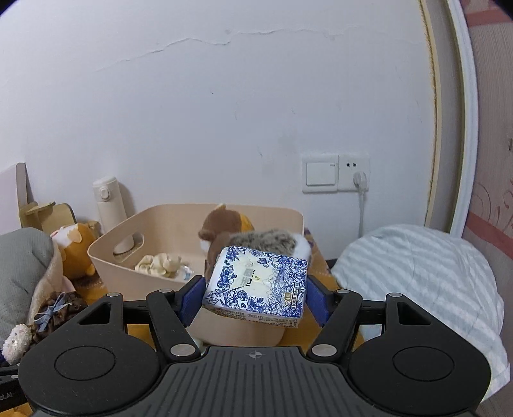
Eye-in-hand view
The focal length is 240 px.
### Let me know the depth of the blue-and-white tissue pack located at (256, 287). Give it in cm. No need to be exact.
13 centimeters

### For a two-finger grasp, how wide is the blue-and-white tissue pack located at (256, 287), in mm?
54 millimeters

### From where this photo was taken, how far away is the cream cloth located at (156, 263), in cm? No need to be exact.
40 centimeters

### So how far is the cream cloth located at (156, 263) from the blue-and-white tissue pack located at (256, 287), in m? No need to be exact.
0.32 meters

